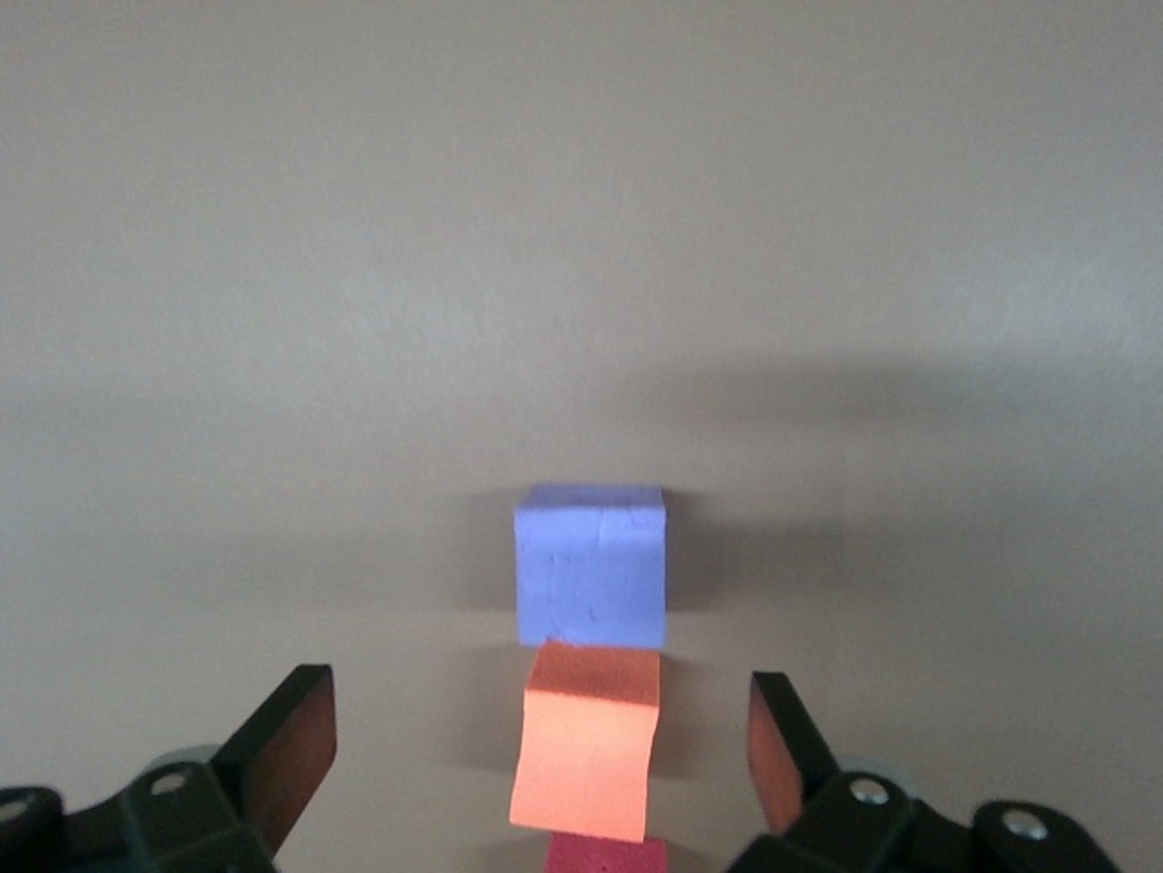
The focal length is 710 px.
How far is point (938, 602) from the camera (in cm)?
33.9
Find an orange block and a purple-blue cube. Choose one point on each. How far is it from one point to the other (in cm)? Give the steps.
Orange block: at (591, 695), depth ≈ 29.6 cm
Purple-blue cube: at (591, 541), depth ≈ 28.9 cm
Offset in the image plane ≈ 6.6 cm
Depth offset = 29.6 − 28.9 = 0.7 cm
Total distance = √(offset in the image plane² + depth offset²) = √(6.6² + 0.7²) = 6.6 cm
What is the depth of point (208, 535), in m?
0.363
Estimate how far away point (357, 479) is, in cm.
35.4
